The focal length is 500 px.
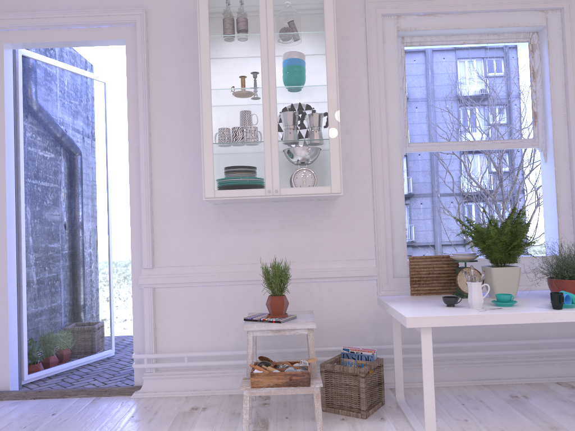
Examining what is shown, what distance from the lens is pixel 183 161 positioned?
3.32 metres

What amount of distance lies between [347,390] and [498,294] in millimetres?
962

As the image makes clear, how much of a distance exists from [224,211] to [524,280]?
6.68 feet

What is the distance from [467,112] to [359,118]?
80 cm

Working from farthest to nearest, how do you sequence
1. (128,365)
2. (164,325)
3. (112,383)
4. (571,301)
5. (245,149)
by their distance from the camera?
1. (128,365)
2. (112,383)
3. (164,325)
4. (245,149)
5. (571,301)

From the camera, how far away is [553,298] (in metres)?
2.32

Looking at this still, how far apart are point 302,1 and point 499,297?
2.00 meters

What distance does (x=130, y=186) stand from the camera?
11.0 ft

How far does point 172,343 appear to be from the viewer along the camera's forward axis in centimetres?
328

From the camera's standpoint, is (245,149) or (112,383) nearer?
(245,149)

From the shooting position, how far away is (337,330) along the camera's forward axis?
3285mm

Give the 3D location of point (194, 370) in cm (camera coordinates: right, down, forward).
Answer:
(-61, 102, 327)

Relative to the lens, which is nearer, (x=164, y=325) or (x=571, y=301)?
(x=571, y=301)

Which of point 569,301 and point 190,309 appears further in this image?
point 190,309

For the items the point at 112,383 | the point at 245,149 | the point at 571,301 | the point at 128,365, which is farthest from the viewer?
the point at 128,365

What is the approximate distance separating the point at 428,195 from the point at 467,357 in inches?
144

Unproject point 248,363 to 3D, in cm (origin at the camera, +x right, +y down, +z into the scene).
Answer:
(-21, 80, 271)

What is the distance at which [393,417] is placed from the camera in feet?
8.89

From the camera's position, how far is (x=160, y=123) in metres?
3.33

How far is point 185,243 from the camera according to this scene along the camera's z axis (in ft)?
10.8

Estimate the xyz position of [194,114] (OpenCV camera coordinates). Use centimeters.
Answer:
(-63, -68, 333)

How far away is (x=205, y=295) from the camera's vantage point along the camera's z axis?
3293 mm

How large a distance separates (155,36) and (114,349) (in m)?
2.61
